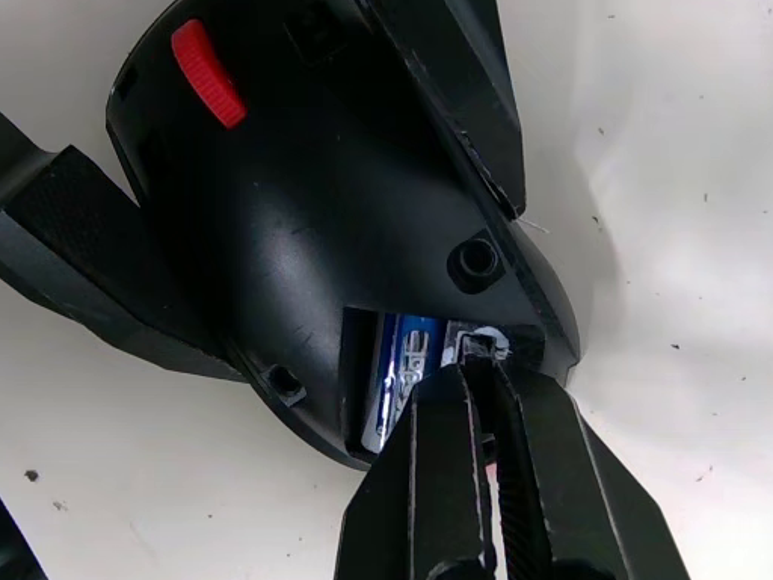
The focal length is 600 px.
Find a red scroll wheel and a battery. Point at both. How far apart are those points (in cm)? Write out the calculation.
Red scroll wheel: pixel (210, 73), depth: about 9.9 cm
Battery: pixel (397, 370), depth: about 11.2 cm
Gap across the image: about 5.9 cm
Depth gap = 11.2 - 9.9 = 1.3 cm
Straight-line distance = sqrt(gap across the image^2 + depth gap^2) = sqrt(5.9^2 + 1.3^2) = 6.0 cm
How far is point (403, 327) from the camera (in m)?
0.110
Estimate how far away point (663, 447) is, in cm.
12.6
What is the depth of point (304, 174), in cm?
10.0
